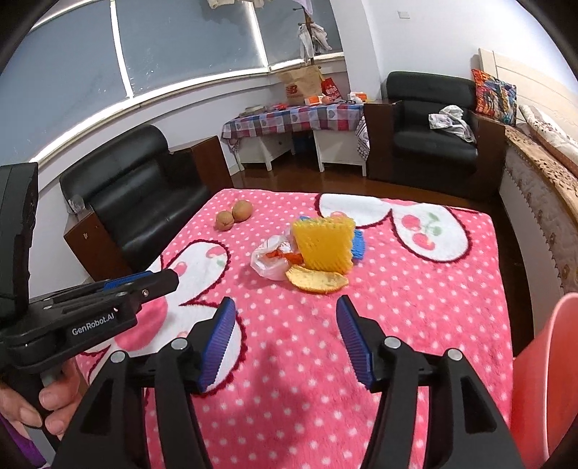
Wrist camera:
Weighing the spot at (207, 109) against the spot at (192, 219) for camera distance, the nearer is the spot at (192, 219).
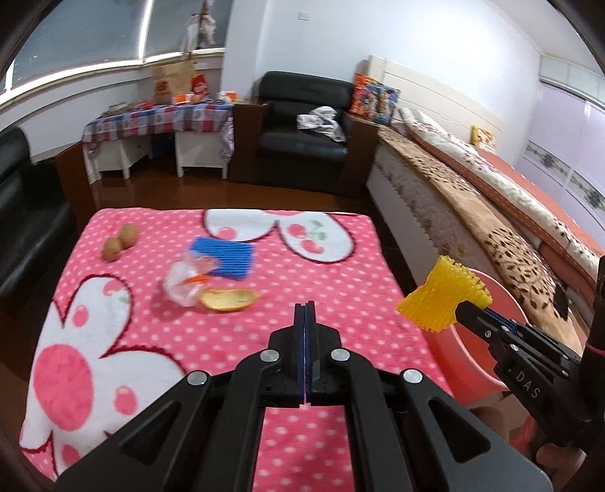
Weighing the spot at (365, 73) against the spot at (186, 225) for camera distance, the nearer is the spot at (186, 225).
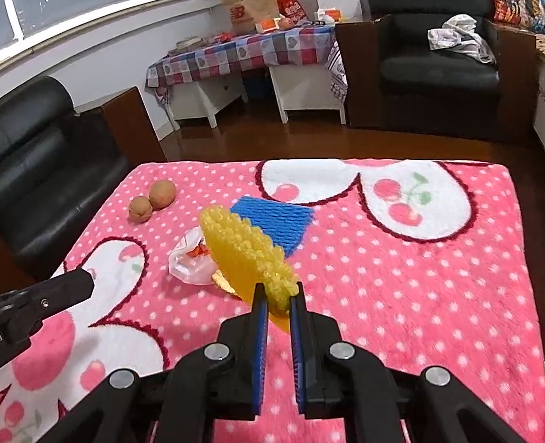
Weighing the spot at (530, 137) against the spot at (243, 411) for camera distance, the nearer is the spot at (243, 411).
